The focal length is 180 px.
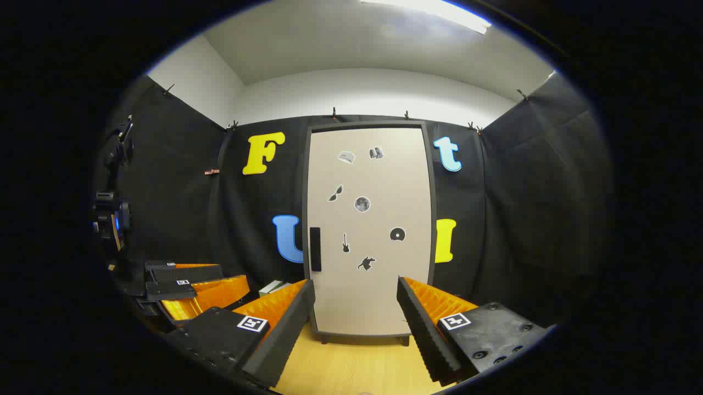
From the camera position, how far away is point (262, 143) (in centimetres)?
100.1

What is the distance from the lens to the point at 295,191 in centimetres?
95.3

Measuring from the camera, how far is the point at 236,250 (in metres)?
0.899

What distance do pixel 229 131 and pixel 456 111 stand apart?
1932 millimetres

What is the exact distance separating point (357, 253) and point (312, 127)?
49.7cm

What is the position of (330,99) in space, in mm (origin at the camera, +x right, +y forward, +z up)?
(-179, 1191, 950)

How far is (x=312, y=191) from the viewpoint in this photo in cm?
51.4

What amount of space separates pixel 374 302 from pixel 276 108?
1.609m

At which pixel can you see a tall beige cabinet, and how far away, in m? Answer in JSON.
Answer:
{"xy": [368, 230], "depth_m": 0.472}

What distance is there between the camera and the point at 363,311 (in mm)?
436

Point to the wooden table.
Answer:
[351, 367]

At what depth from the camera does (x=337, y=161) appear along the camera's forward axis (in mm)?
517

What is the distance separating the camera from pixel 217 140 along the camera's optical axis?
3.122ft

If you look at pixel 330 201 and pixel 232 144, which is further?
pixel 232 144

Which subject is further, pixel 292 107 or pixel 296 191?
pixel 292 107

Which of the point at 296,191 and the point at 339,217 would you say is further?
the point at 296,191

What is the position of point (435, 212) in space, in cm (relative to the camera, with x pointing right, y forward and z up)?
(22.5, 44.0, -3.1)

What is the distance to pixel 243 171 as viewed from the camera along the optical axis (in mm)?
968

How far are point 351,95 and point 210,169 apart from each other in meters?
1.266

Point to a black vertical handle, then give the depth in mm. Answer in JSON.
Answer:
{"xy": [314, 249], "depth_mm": 471}
